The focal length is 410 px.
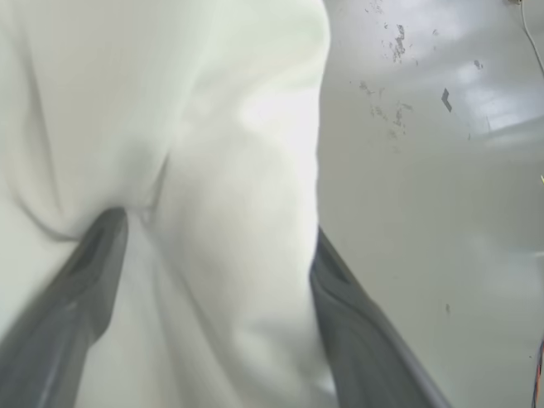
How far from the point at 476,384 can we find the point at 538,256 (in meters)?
0.542

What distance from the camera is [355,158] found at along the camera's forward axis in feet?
2.621

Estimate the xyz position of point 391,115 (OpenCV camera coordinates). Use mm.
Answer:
(244, -184, 899)

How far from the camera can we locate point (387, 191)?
2.817ft

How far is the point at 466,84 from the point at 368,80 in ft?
1.477

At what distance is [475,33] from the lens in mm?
1253

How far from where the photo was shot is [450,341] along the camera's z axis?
965 mm

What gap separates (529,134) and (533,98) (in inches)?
6.29

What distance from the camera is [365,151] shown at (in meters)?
0.823

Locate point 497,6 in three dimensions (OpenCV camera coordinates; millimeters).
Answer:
(705, -628, 1396)

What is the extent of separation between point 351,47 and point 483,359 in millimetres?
778

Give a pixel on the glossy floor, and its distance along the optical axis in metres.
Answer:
(446,137), 1.052 metres

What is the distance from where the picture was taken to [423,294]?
2.994 ft

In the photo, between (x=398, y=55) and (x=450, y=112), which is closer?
(x=398, y=55)

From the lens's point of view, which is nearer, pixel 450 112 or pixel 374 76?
pixel 374 76

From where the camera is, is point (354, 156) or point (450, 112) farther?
point (450, 112)

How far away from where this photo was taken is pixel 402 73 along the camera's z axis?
3.116 ft

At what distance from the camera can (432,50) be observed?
1.059 m
